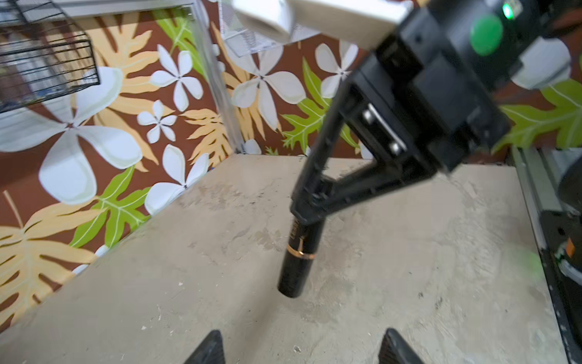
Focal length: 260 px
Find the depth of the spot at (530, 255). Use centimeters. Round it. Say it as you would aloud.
Thirty-two centimetres.
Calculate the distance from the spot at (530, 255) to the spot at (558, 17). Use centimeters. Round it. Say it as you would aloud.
Thirty-two centimetres.
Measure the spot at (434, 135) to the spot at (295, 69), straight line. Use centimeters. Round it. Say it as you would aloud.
Sixty centimetres.
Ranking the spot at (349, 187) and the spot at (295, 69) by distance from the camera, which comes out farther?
The spot at (295, 69).
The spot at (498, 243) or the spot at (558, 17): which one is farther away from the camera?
The spot at (498, 243).
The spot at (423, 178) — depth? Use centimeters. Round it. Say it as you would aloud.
Thirteen centimetres.
